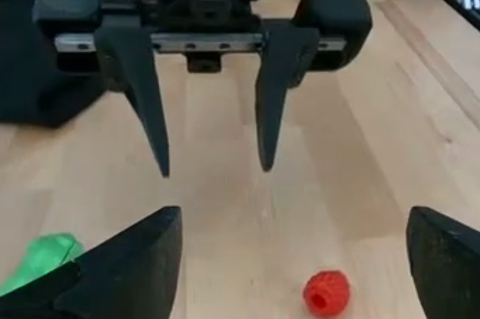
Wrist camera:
fingertip aim correction toward the red fruit at (325,293): right by 27 mm; down by 93 mm
the red fruit at (325,293) z distance from camera: 234 mm
